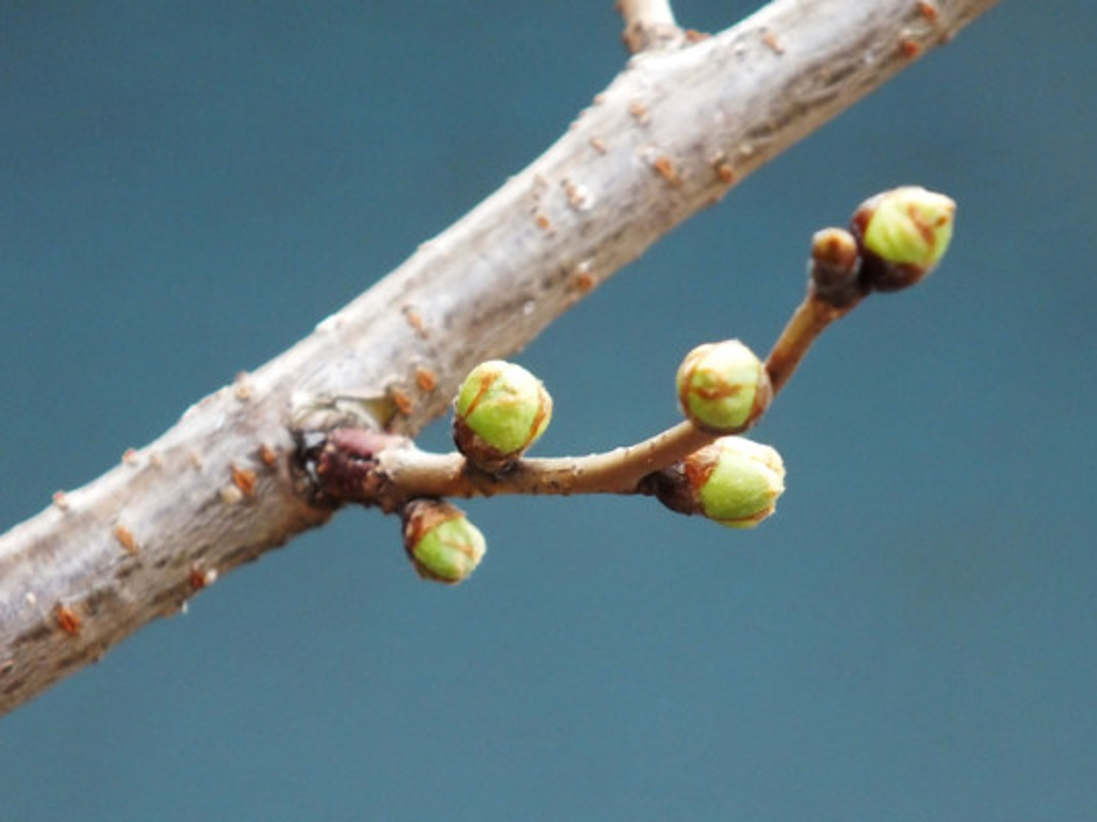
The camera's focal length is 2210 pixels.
### Report the depth value at the point at column 866, row 271.
(A) 3.7 centimetres
(B) 10.6 centimetres
(C) 6.3 centimetres
(C) 6.3 centimetres

### depth from camera for the bud stem at column 569, row 476
(A) 1.5 centimetres
(B) 2.5 centimetres
(C) 7.4 centimetres
(D) 4.3 centimetres
(C) 7.4 centimetres

### Which is closer to the camera if you compare the point at column 806, row 27 and the bud at column 724, row 482?
(A) the point at column 806, row 27
(B) the bud at column 724, row 482
(B) the bud at column 724, row 482

### The point at column 482, row 392 — depth?
(A) 7.5 centimetres
(B) 4.4 centimetres
(C) 12.9 centimetres
(A) 7.5 centimetres

### Depth to the point at column 620, row 185, please.
(A) 9.8 centimetres
(B) 5.4 centimetres
(A) 9.8 centimetres

